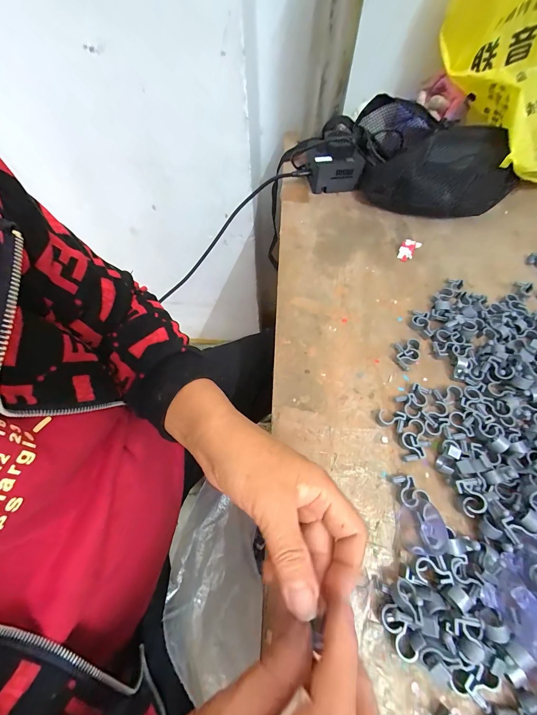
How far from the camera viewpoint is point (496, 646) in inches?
7.29

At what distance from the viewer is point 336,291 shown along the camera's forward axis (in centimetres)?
35.8

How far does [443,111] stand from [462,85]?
4.5 centimetres

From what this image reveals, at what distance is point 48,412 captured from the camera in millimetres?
186

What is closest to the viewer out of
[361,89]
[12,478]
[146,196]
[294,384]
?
[12,478]

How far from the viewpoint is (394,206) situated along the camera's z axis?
17.04 inches

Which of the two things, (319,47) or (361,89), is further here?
(361,89)

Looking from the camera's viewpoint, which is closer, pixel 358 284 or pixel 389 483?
pixel 389 483

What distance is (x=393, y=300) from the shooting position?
349 mm

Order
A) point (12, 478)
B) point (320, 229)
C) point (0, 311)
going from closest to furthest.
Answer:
point (0, 311), point (12, 478), point (320, 229)

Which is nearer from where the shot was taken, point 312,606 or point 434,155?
point 312,606

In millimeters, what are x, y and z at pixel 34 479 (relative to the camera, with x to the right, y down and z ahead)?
(-145, 76, 174)

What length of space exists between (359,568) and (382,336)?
232 mm

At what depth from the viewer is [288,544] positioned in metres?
0.160

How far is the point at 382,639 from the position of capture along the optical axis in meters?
0.200

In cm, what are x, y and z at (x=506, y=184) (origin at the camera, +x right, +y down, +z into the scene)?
(35.8, -26.1, 42.3)

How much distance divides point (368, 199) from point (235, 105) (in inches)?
9.75

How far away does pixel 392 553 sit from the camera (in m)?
0.225

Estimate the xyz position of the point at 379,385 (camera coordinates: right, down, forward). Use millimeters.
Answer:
(117, 30, 295)

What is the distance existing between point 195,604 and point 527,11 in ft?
2.888

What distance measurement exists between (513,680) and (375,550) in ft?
0.330

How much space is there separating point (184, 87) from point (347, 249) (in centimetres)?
33.4

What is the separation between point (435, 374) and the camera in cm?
30.2
